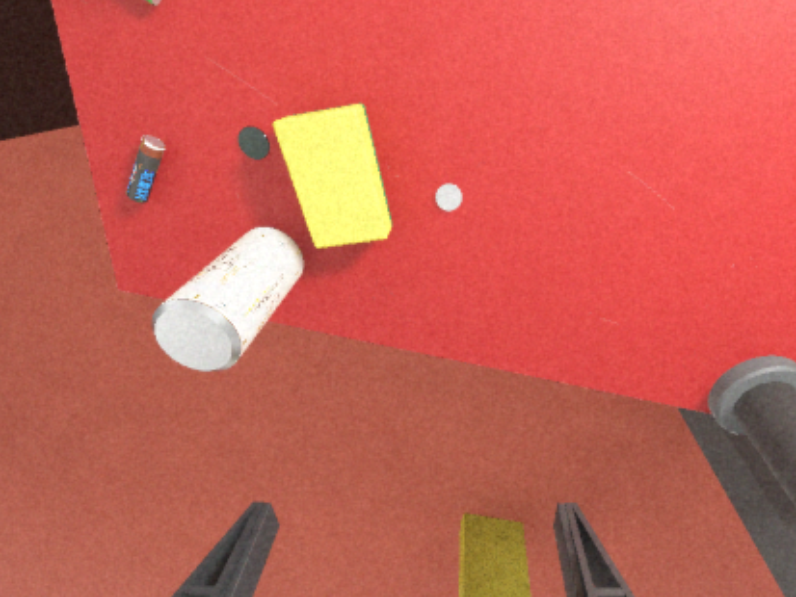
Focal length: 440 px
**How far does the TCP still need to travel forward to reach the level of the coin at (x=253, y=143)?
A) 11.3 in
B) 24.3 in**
A)

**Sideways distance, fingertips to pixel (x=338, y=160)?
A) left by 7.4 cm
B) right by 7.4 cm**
A)

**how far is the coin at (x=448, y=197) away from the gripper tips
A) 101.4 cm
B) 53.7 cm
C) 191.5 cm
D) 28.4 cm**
D)

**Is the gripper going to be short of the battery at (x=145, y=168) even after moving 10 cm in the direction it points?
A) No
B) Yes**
B)

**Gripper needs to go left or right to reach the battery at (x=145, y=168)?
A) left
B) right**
A)

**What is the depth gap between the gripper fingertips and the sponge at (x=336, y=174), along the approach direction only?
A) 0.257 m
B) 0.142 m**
A)

